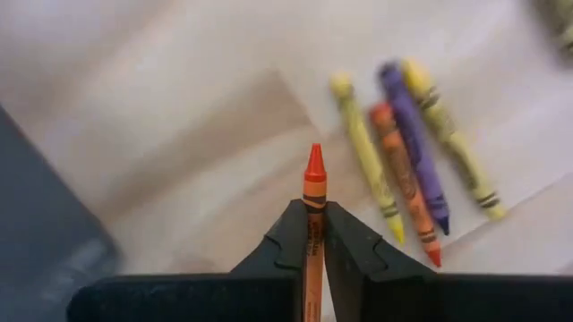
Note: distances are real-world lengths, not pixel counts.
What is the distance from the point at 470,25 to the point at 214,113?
127 millimetres

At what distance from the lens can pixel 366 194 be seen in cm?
15.0

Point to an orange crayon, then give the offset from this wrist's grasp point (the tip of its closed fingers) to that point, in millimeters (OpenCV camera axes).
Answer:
(312,193), offset (-2, -9, -13)

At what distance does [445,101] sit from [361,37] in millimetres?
51

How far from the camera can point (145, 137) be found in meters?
0.147

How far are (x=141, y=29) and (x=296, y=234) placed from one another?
0.125m

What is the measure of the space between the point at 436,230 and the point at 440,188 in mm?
24

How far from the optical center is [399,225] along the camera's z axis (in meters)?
0.148

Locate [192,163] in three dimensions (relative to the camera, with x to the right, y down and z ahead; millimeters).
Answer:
(-50, 0, 149)

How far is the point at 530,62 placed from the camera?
5.30 inches

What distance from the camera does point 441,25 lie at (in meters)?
0.132

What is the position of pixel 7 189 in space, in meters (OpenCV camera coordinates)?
(-0.146, 0.013, 0.149)

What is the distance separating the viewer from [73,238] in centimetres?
15.3

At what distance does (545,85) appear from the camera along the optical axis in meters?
0.137

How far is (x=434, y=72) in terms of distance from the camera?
0.137 m
